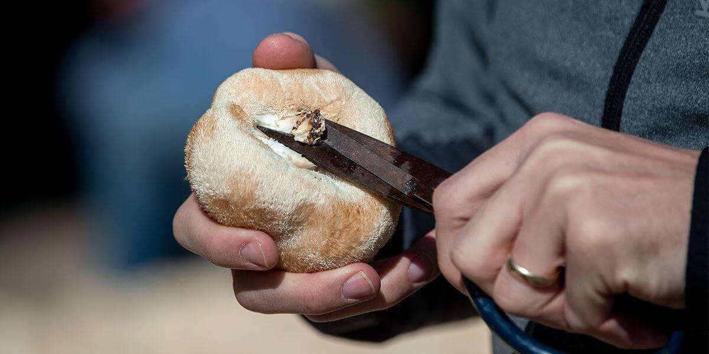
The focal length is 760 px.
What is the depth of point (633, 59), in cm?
32.3
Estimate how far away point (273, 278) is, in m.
0.338
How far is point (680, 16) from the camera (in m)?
0.306
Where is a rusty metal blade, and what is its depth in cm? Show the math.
Pixel: (355, 169)
Edge pixels: (258, 127), (429, 200)
Size in pixels = √((429 − 258)² + (200 − 127)²) = 186 px
True size ≈ 8.1 cm
Depth = focal length × true size / size in pixels = 760 × 8.1 / 186 = 33.1 cm
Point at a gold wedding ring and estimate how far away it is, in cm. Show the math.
Pixel: (531, 275)
Edge pixels: (507, 266), (558, 282)
Size in pixels = √((558 − 507)² + (282 − 266)²) = 53 px
True size ≈ 1.8 cm
Depth = focal length × true size / size in pixels = 760 × 1.8 / 53 = 25.8 cm
